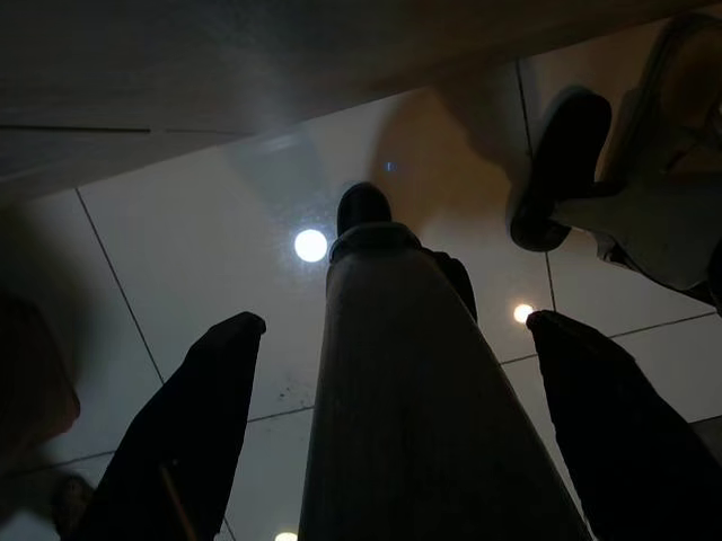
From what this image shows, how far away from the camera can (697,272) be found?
29.7 centimetres

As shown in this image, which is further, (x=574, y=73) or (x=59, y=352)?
(x=59, y=352)

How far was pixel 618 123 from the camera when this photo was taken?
52.2cm

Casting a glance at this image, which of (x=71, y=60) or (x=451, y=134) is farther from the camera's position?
(x=451, y=134)

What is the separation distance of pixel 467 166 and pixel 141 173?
15.27 inches

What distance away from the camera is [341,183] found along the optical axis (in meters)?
0.55

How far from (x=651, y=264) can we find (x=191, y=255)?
1.616 ft

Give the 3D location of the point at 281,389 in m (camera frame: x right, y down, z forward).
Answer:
(-0.113, 0.162, 0.631)

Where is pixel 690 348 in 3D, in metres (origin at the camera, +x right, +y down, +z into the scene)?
(0.439, 0.103, 0.609)

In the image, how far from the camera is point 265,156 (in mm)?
535

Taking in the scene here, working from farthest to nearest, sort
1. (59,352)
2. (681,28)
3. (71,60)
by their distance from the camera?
(59,352)
(681,28)
(71,60)

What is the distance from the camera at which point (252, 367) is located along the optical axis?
0.11m

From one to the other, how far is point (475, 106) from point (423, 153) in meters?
0.08

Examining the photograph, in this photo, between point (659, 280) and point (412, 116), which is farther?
point (412, 116)

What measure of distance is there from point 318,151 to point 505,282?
286 millimetres

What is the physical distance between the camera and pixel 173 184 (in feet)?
1.80

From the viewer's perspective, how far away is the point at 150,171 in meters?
0.54

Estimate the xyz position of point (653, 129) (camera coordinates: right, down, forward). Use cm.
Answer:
(32.1, -15.9, 50.1)

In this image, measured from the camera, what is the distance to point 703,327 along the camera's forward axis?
600 mm

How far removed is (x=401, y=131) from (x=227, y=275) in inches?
10.98

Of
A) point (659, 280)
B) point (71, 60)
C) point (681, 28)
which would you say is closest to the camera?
point (71, 60)

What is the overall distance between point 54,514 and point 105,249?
429mm

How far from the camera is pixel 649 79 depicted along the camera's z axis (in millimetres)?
498
